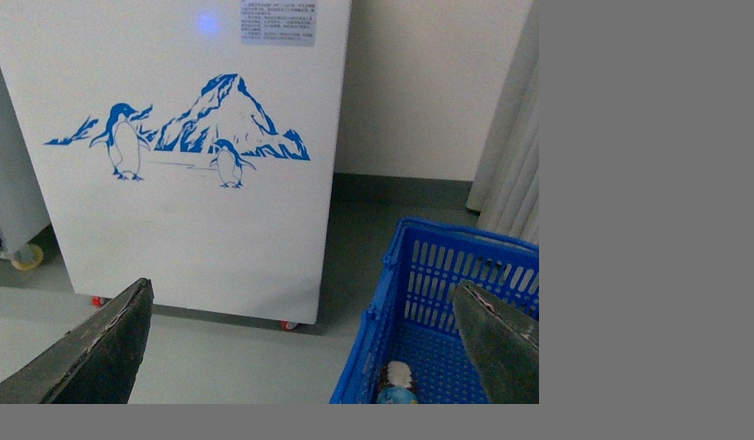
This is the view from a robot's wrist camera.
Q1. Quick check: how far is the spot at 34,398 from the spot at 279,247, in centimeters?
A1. 57.4 cm

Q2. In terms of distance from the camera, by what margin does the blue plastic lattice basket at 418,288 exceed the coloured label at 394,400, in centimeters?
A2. 14.5 cm

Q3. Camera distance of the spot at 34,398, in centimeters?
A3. 6.0 cm

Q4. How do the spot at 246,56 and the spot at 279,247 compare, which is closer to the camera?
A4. the spot at 246,56

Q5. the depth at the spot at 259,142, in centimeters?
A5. 54.1 cm

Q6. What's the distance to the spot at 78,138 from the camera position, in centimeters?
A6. 58.2 cm

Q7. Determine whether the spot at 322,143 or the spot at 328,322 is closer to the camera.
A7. the spot at 322,143

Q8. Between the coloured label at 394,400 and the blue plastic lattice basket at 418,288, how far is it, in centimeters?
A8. 22.2 cm

